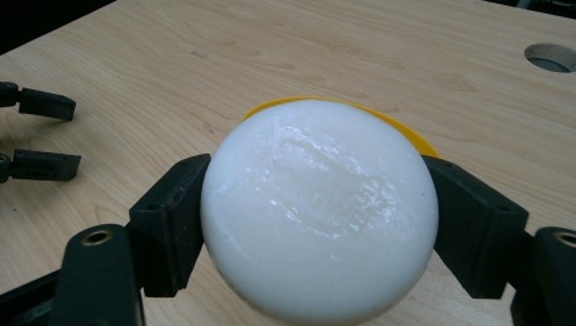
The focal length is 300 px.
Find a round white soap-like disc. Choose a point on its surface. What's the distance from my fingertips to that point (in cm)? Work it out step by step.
Where the fingertips would meet: pixel (310, 180), depth ≈ 11.2 cm
Round white soap-like disc: pixel (321, 204), depth ≈ 7.2 cm
Forward = object depth - fingertip depth = 7.2 - 11.2 = -4.0 cm
Right of the fingertips ≈ -0.1 cm
Down from the fingertips ≈ 0.4 cm
Distance = sqrt(forward^2 + right^2 + down^2) = sqrt((-4.0)^2 + (-0.1)^2 + 0.4^2) = 4.0 cm
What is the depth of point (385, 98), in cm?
27.3
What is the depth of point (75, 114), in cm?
29.5
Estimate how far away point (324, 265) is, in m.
0.067
